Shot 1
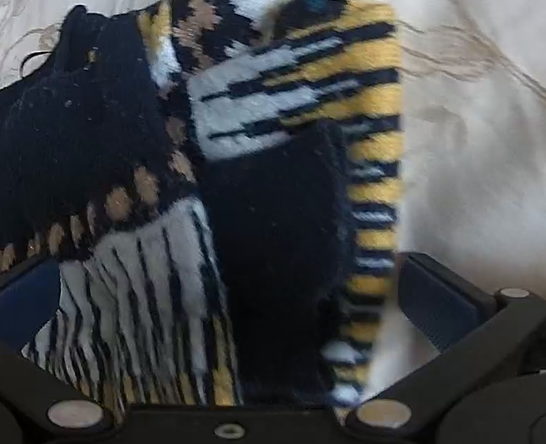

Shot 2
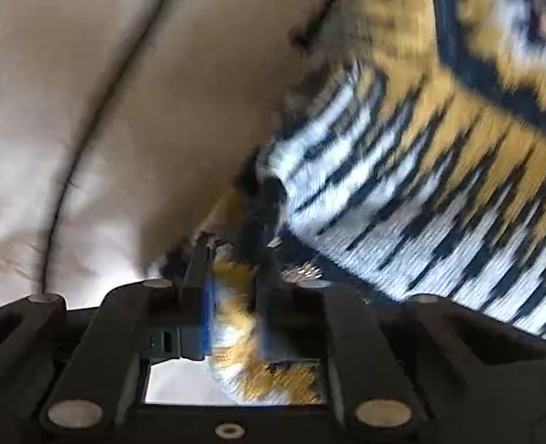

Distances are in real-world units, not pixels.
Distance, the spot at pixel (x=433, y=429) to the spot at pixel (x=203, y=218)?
approx. 13.7 cm
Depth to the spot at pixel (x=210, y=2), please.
approx. 21.6 cm
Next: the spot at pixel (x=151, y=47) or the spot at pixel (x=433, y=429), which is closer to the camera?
the spot at pixel (x=433, y=429)
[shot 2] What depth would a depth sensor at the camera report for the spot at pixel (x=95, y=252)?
approx. 17.8 cm
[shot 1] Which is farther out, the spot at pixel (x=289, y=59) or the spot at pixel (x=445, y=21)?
the spot at pixel (x=289, y=59)
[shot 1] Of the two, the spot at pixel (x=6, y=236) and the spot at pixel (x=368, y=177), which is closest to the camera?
the spot at pixel (x=368, y=177)
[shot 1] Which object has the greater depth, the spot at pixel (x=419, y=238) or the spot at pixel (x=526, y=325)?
the spot at pixel (x=419, y=238)
